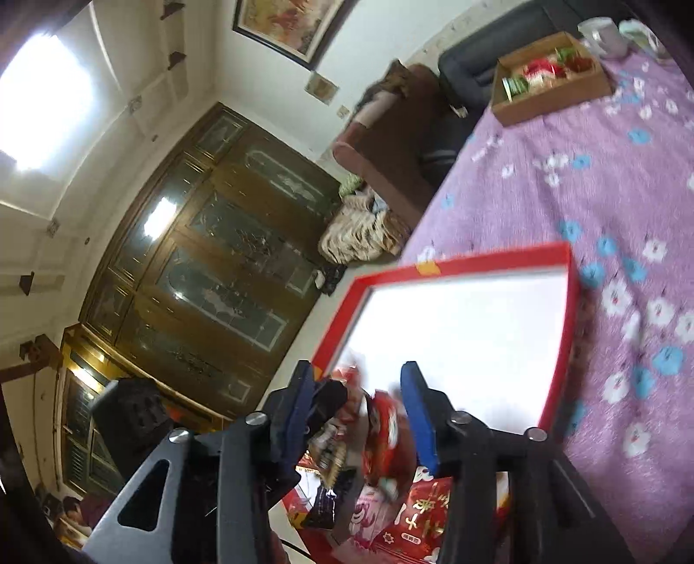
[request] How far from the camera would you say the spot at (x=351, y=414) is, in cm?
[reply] 17.1 cm.
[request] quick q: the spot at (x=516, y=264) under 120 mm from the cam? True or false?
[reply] False.
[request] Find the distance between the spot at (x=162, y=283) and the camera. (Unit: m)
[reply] 2.388 m.
